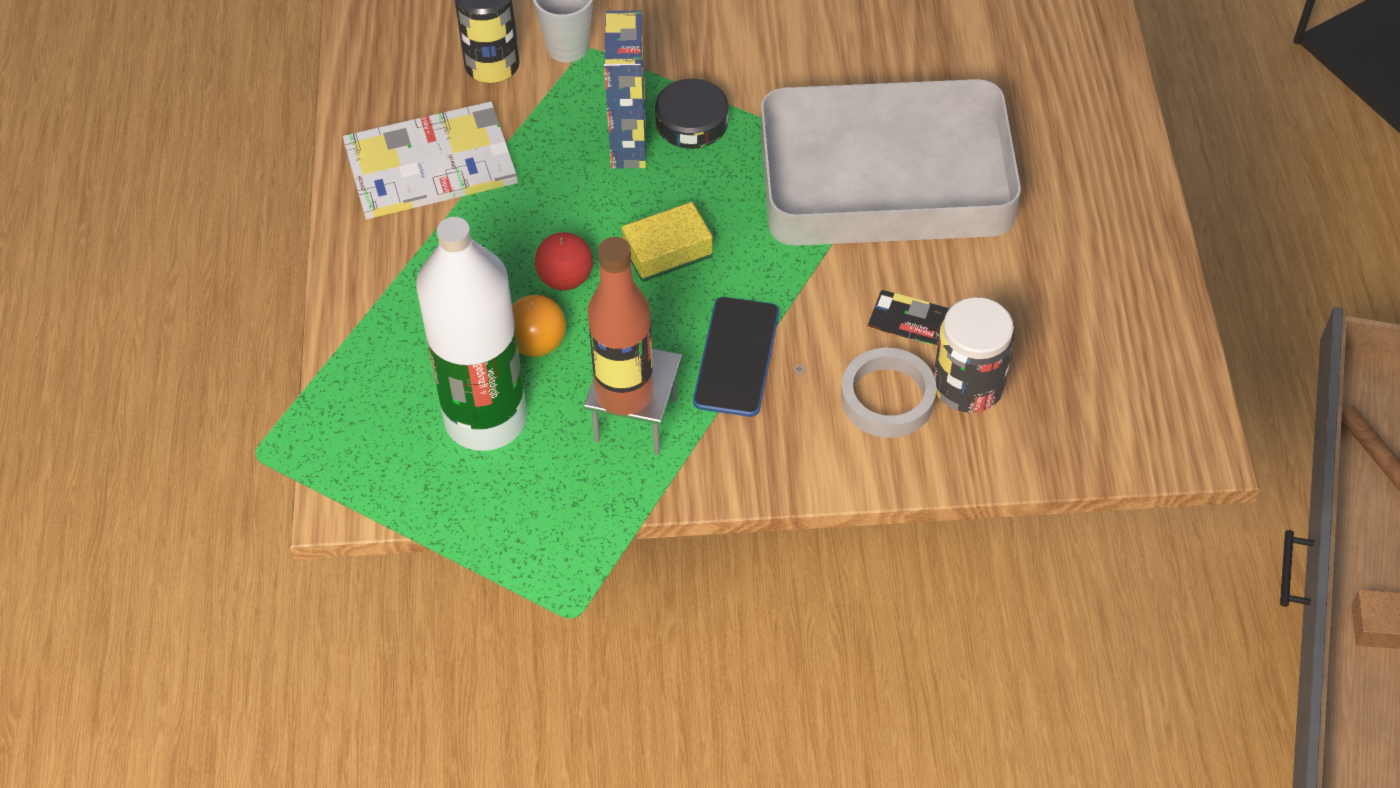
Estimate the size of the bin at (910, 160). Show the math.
Real span ≈ 28.7 cm
Endpoints: (763, 167), (1014, 156)
Apparent span = √((1014 - 763)² + (167 - 156)²) = 251 px
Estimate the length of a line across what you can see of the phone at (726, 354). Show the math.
Real span ≈ 7.0 cm
Endpoints: (704, 350), (768, 362)
Apparent span = √((768 - 704)² + (362 - 350)²) = 65 px
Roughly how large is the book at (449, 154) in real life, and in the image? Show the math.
Real span ≈ 17.6 cm
Endpoints: (354, 177), (504, 141)
Apparent span = √((504 - 354)² + (177 - 141)²) = 154 px
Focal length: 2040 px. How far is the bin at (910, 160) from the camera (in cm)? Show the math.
Distance = focal length × real span / apparent span = 2040 × 28.7 / 251 = 233.3 cm
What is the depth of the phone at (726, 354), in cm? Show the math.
Distance = focal length × real span / apparent span = 2040 × 7.0 / 65 = 219.7 cm
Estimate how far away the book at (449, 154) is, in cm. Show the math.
Distance = focal length × real span / apparent span = 2040 × 17.6 / 154 = 233.1 cm
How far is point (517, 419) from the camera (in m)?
2.120
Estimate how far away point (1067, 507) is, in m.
2.104
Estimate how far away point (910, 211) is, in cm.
224.2
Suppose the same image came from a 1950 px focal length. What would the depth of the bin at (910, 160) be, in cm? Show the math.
Distance = focal length × real span / apparent span = 1950 × 28.7 / 251 = 223.0 cm
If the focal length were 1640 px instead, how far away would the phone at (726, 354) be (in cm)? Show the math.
Distance = focal length × real span / apparent span = 1640 × 7.0 / 65 = 176.6 cm
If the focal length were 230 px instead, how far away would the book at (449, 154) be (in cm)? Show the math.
Distance = focal length × real span / apparent span = 230 × 17.6 / 154 = 26.3 cm
